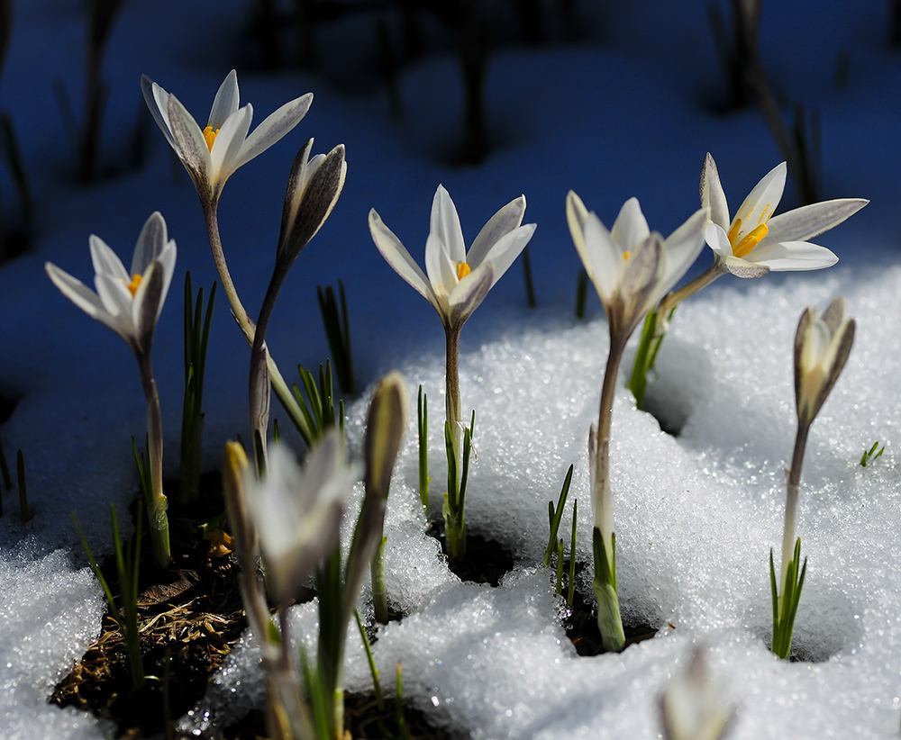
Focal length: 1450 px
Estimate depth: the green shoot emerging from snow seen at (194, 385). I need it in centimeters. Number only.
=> 39
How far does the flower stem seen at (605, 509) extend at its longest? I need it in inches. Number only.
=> 3
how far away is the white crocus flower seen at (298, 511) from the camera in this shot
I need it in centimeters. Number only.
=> 28
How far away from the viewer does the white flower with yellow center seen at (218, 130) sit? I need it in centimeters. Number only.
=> 37
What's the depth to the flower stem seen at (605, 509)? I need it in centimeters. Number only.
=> 34
